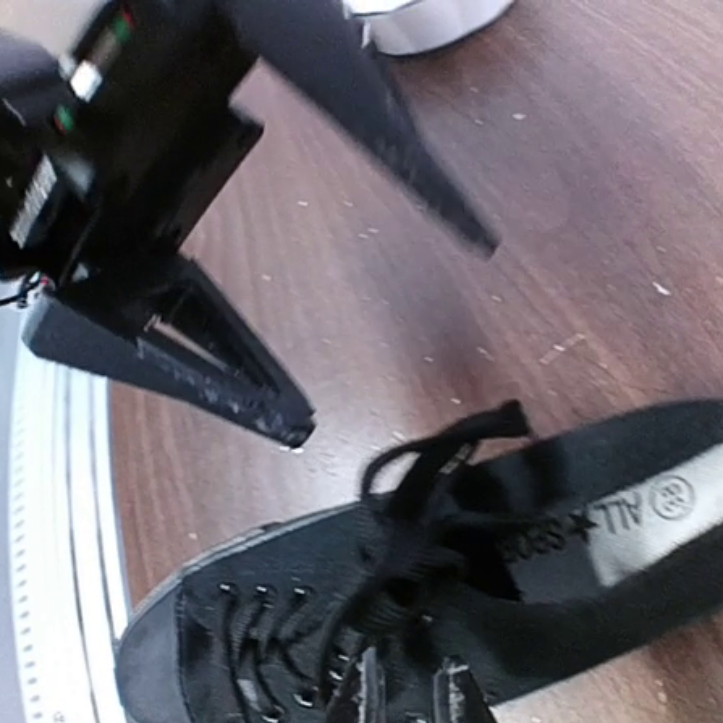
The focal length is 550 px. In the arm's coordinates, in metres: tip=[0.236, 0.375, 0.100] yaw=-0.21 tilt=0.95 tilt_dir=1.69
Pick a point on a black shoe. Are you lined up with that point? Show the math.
Black shoe: at (531, 565)
Going straight down, the gripper lands at: (517, 657)
Error right in the picture: about 0.010 m
Error up in the picture: about 0.029 m
Picture right, in the arm's axes = (cos(yaw), sin(yaw)) = (cos(-0.21), sin(-0.21)) = (0.978, -0.208)
Picture up, in the arm's axes = (-sin(yaw), cos(yaw)) = (0.208, 0.978)
Move = error right * picture right + error up * picture up = 0.010 * (0.978, -0.208) + 0.029 * (0.208, 0.978) = (0.016, 0.026) m
New position = tip + move = (0.236, 0.375) + (0.016, 0.026) = (0.252, 0.401) m
Length of the move = sqrt(0.016^2 + 0.026^2) = 0.031 m
Lined up (within 0.02 m)? 0.031 >= 0.02, so no
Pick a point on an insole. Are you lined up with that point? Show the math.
Insole: at (657, 516)
Going straight down, the gripper lands at: (517, 657)
Error right in the picture: about 0.049 m
Error up in the picture: about 0.037 m
Picture right, in the arm's axes = (cos(yaw), sin(yaw)) = (cos(-0.21), sin(-0.21)) = (0.978, -0.208)
Picture up, in the arm's axes = (-sin(yaw), cos(yaw)) = (0.208, 0.978)
Move = error right * picture right + error up * picture up = 0.049 * (0.978, -0.208) + 0.037 * (0.208, 0.978) = (0.056, 0.026) m
New position = tip + move = (0.236, 0.375) + (0.056, 0.026) = (0.292, 0.401) m
Length of the move = sqrt(0.056^2 + 0.026^2) = 0.062 m
Lined up (within 0.02 m)? 0.062 >= 0.02, so no
